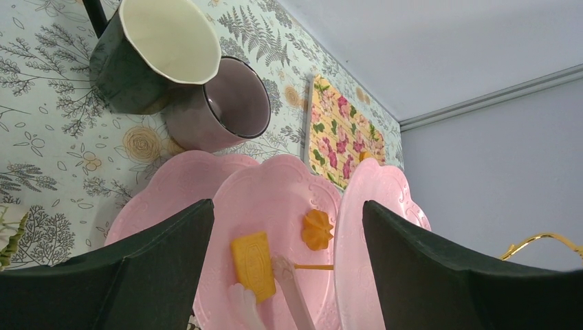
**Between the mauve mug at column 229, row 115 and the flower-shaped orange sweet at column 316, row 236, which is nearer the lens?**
The flower-shaped orange sweet

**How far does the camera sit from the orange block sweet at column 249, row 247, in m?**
About 0.241 m

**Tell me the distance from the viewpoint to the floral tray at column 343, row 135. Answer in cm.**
About 62.5 cm

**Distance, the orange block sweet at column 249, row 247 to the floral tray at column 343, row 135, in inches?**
About 17.0 in

